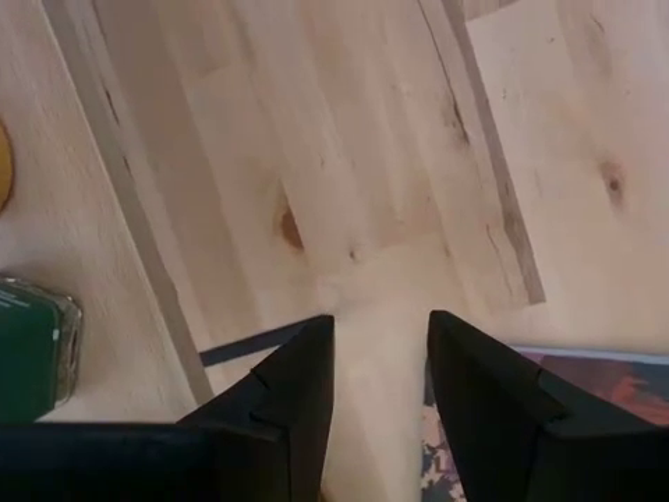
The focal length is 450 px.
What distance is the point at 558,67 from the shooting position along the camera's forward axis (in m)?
0.24

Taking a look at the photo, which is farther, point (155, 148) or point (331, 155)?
point (155, 148)

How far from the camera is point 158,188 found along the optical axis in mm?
312

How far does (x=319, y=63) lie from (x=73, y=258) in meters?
0.18

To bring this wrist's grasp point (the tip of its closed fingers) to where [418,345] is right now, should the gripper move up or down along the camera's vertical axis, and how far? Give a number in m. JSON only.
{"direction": "down", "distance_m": 0.039}

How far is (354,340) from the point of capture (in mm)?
292

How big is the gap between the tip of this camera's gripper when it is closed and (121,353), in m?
0.10

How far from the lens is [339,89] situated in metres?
0.27

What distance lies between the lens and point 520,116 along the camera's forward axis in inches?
9.85

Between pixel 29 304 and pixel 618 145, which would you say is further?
pixel 618 145

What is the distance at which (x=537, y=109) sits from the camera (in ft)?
0.81

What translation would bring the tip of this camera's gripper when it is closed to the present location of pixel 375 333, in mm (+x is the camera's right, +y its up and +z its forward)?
(13, -33, 179)

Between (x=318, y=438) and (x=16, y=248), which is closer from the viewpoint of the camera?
(x=318, y=438)

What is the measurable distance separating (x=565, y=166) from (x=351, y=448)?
0.22m

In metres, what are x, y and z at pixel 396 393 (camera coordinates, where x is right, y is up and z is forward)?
(0.040, -0.092, 0.290)

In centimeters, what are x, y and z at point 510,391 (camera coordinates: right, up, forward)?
(2.6, -2.1, 6.5)

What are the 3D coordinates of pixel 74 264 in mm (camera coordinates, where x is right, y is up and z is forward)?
(-90, -5, 157)

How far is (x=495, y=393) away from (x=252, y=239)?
0.804ft

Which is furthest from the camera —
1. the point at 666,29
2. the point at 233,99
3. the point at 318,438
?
the point at 233,99

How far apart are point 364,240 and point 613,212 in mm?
142

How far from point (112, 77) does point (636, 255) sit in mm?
346

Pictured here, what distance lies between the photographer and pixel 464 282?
27.0 centimetres

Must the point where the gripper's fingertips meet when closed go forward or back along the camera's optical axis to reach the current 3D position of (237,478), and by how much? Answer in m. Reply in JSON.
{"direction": "back", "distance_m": 0.069}

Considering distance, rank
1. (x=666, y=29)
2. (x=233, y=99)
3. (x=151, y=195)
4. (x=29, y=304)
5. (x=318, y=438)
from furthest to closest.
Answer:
(x=151, y=195) > (x=233, y=99) > (x=666, y=29) > (x=29, y=304) > (x=318, y=438)

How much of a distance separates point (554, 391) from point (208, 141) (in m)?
0.28

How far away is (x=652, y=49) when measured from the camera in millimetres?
230

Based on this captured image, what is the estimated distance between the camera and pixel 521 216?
0.26 meters
